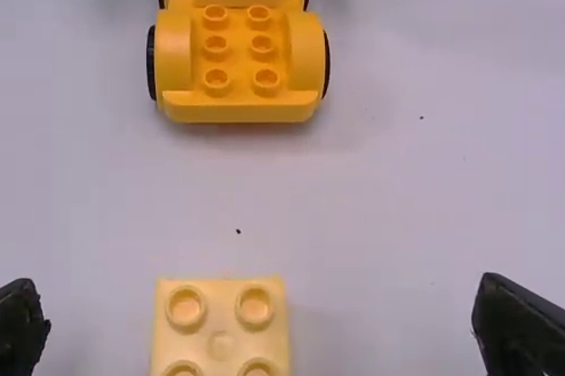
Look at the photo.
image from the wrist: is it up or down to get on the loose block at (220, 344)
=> down
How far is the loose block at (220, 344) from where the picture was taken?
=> around 0.101 m
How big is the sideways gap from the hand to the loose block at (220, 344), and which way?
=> left: 0.009 m
